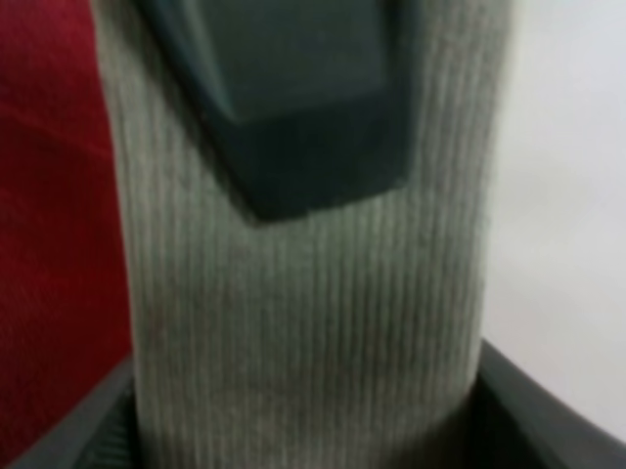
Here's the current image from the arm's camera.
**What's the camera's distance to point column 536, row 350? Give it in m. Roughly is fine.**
0.39m or so.

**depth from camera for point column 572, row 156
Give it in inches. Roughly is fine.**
Maybe 14in.

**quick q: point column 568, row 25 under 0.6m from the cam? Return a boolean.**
true

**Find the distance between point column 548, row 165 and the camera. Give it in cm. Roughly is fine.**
That's 36cm.

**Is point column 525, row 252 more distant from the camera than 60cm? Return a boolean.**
false

